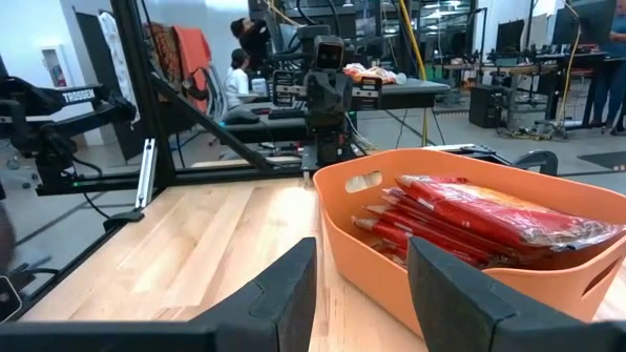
- the basket @ (568, 282) left-right relation to gripper: Right.
- the basket @ (568, 282) vert. offset from the tool axis, wrist cam: 0.068m down.
- forward distance from fingertips along the approach axis to the basket @ (568, 282): 0.076m.
